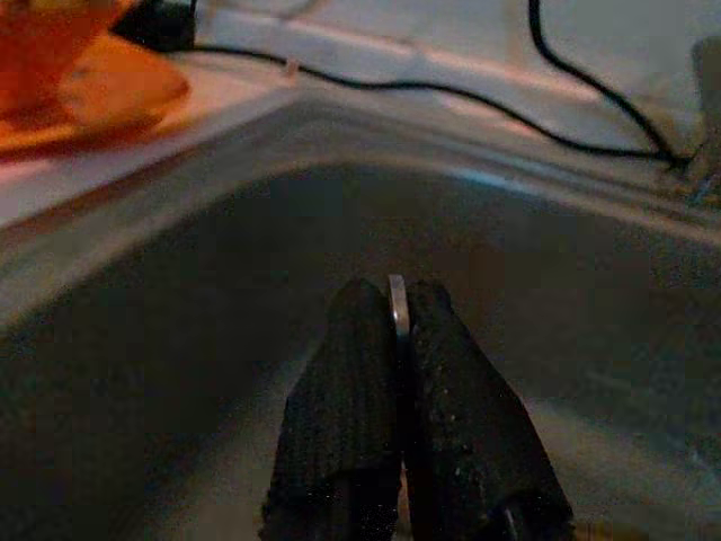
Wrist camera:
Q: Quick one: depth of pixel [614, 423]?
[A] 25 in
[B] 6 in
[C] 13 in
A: C
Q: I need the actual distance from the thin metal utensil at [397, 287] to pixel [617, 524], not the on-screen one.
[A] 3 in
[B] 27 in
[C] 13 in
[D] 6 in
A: C
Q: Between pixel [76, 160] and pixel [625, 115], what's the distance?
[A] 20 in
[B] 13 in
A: B
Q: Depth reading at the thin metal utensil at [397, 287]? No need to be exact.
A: 3 in
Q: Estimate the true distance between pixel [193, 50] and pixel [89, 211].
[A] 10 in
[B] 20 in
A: A
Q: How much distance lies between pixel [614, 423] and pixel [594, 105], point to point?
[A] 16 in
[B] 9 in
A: B
